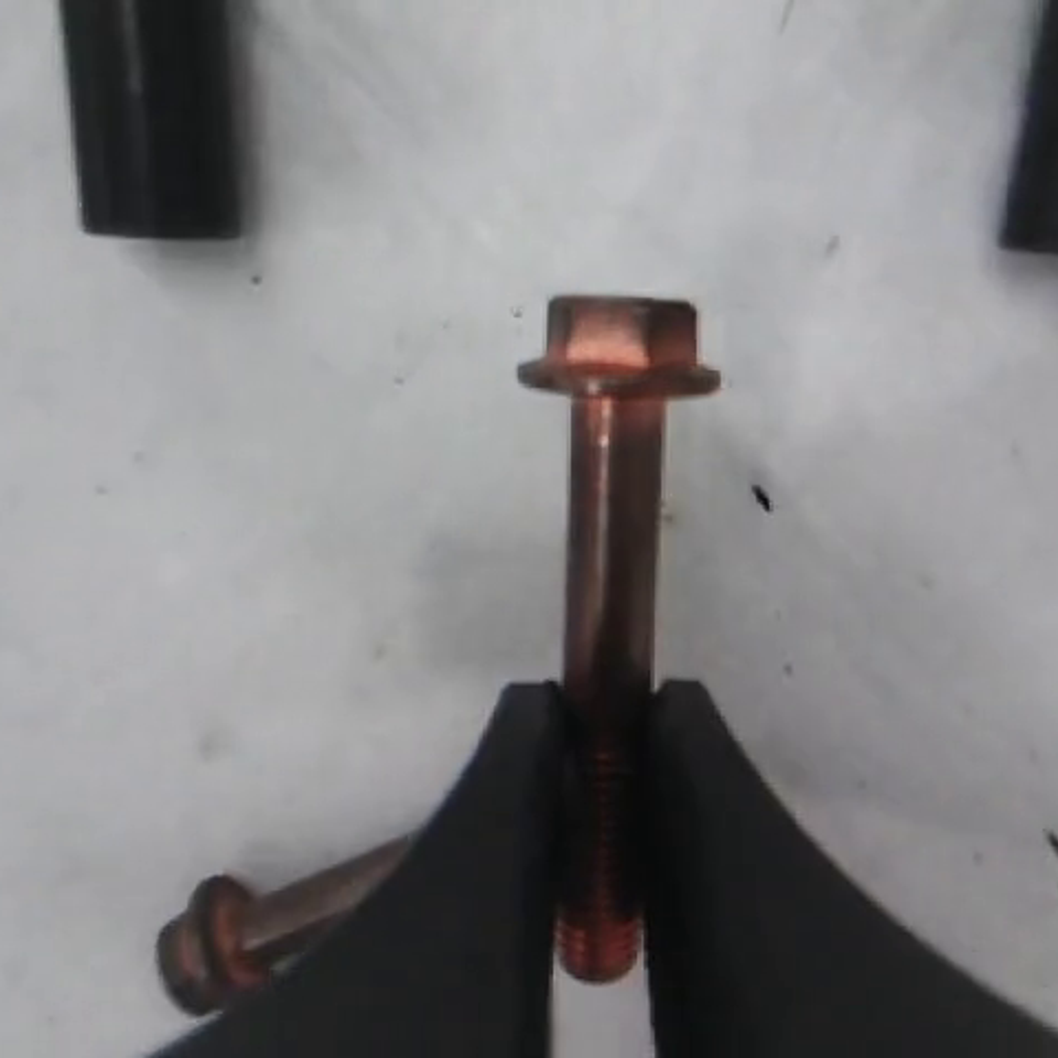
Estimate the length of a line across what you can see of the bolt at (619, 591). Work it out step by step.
Physical size ≈ 7.0 cm
Opposite edges: (619, 298), (619, 977)
Size in pixels = 977 − 298 = 679 px
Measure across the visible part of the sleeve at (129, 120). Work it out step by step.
Physical size ≈ 1.9 cm
Opposite edges: (71, 124), (236, 113)
Size in pixels = √((236 − 71)² + (124 − 113)²) = 165 px
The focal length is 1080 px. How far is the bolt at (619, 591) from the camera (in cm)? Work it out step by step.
Depth = focal length × physical size / size in pixels = 1080 × 7.0 / 679 = 11.1 cm
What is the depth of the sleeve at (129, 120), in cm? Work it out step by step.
Depth = focal length × physical size / size in pixels = 1080 × 1.9 / 165 = 12.4 cm
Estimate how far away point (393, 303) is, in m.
0.149
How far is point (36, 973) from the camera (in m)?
0.177
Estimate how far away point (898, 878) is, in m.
0.170
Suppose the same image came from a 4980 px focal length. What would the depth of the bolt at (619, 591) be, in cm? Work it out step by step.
Depth = focal length × physical size / size in pixels = 4980 × 7.0 / 679 = 51.3 cm
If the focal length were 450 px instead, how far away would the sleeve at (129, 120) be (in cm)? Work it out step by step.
Depth = focal length × physical size / size in pixels = 450 × 1.9 / 165 = 5.2 cm
